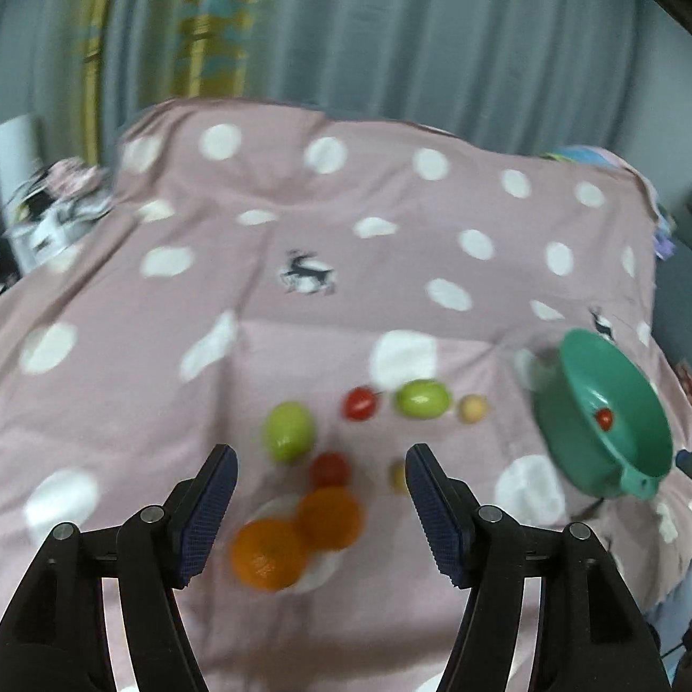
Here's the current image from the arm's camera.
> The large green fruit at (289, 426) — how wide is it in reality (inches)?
1.5 inches
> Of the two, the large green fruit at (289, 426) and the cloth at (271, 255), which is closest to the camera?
The large green fruit
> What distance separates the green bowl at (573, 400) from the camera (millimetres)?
232 millimetres
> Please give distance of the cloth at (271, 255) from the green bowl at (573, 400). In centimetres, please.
39.6 centimetres
